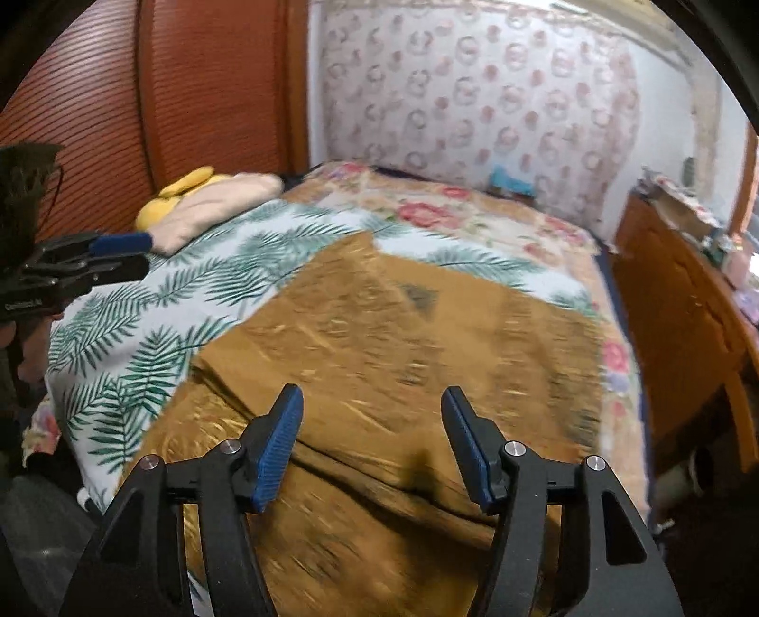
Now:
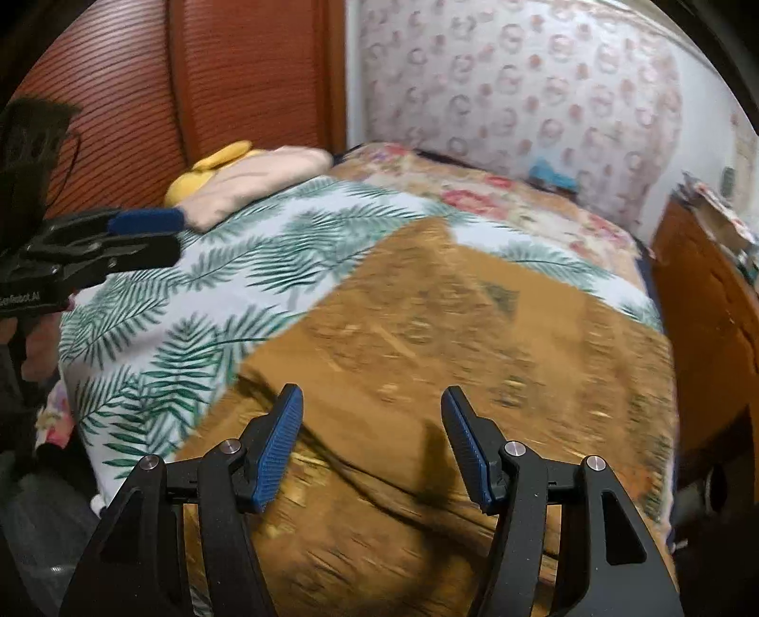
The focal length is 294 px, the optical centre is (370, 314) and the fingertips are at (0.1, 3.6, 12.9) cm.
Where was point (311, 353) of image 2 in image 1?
[247, 347]
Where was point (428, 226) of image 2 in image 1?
[354, 240]
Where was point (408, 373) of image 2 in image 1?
[324, 361]
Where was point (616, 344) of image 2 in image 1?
[534, 329]
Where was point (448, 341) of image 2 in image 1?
[361, 335]
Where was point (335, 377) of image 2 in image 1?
[265, 365]
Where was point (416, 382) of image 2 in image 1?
[331, 367]
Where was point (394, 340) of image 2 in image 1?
[315, 335]
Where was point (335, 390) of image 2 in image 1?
[265, 376]
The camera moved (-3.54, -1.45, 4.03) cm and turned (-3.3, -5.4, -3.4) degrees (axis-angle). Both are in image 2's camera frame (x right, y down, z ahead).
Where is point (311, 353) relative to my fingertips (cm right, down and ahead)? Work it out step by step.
Match in image 1: (247, 347)
Lens distortion: too large to triangulate
Estimated depth ≈ 16.4 cm
Right of the camera = (x - centre x) × depth / focal length = (311 - 370) × 16.4 / 294 = -3.3 cm
Down from the camera = (y - centre y) × depth / focal length = (353 - 314) × 16.4 / 294 = 2.2 cm
Offset = (right, down, depth) - fingertips = (-3.3, 2.2, 16.4) - (0.1, 3.6, 12.9) = (-3.4, -1.4, 3.5) cm
Would closing now pinch that exact spot? no
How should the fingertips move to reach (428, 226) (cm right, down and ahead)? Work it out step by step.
Match in image 1: (354, 240)
Lens distortion: small
With the camera's turn undone = (354, 240) rotated by (3.3, 5.4, 3.4) degrees = (387, 222)
Disparity in x = 387 - 428 = -41 px
Pixels from centre = 387 - 370 = 17 px
Depth = (focal length × move right - pixels from centre × move ahead) / disparity = (294 × (-3.54) - 17 × 4.03) / (-41) = (-1040.76 - 68.51) / (-41) = -1109.27 / (-41) = 27.1 cm
Right of the camera ≈ 5.5 cm
Down from the camera ≈ -8.6 cm
Offset = (right, down, depth) - fingertips = (5.5, -8.6, 27.1) - (0.1, 3.6, 12.9) = (5.4, -12.2, 14.2) cm
Would closing now pinch that exact spot? no
